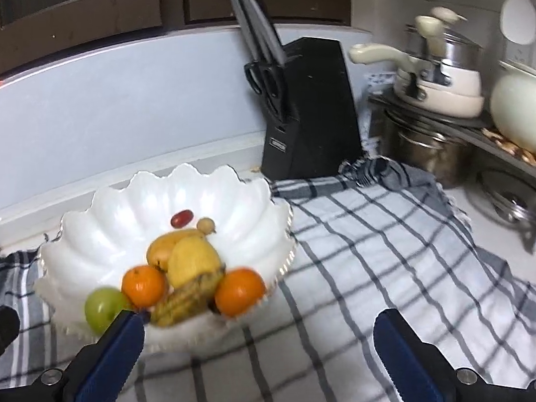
If this photo were turned upside down, which would then appear lower in it: the orange at x=241, y=288 or the black knife block at x=318, y=133? Return JSON. Answer: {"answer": "the black knife block"}
Treating the picture as a map oriented with south at the top, which is further south: the black knife block at x=318, y=133 or the orange at x=241, y=288? Return JSON. Answer: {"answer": "the black knife block"}
